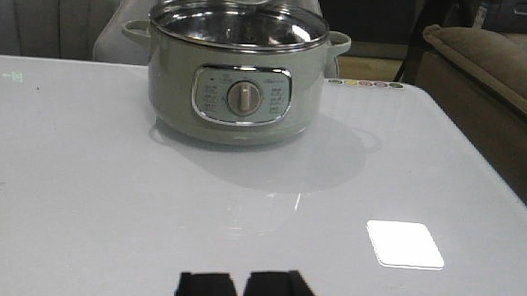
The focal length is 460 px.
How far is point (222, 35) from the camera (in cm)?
63.4
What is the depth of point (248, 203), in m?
0.518
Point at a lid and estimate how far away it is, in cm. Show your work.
Position in the image: (243, 21)
Opposite edges: (171, 0), (327, 25)
Size in the image = √((327 - 171)² + (25 - 0)²) = 158 px
Real size ≈ 22.1 cm
Depth = focal length × real size / size in the image = 460 × 22.1 / 158 = 64.3 cm
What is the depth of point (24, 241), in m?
0.444
